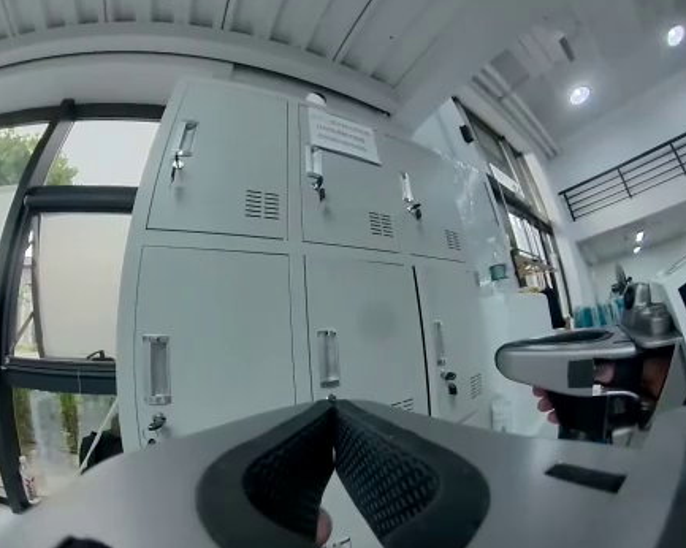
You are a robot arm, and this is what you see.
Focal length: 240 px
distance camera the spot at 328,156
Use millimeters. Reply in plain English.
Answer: About 567 millimeters from the camera.
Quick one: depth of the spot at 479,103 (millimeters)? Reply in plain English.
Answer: 3622 millimeters.
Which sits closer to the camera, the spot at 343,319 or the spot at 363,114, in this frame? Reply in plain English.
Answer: Should be the spot at 343,319.
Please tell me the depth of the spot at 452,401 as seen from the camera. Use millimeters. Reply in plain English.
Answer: Maybe 542 millimeters.
